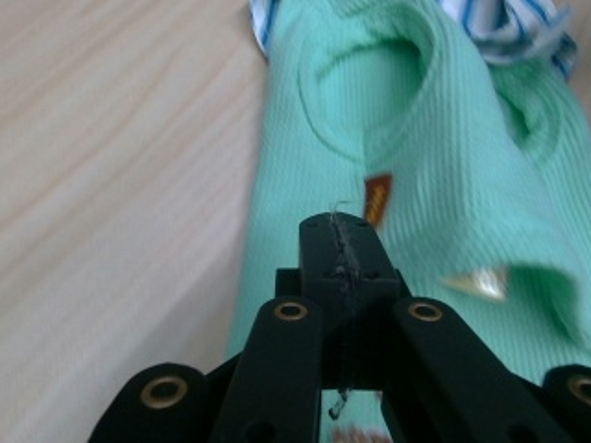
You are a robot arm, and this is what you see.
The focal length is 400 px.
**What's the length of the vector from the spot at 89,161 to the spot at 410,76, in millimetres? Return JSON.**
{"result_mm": 134}

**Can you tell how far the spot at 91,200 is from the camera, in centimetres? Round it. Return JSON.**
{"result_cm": 15}

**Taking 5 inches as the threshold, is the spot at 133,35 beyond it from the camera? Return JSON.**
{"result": true}

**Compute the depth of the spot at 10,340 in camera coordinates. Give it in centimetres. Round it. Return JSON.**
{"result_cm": 13}

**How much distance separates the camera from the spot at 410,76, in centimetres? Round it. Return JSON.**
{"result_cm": 17}

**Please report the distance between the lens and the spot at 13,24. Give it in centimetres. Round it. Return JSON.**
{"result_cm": 17}

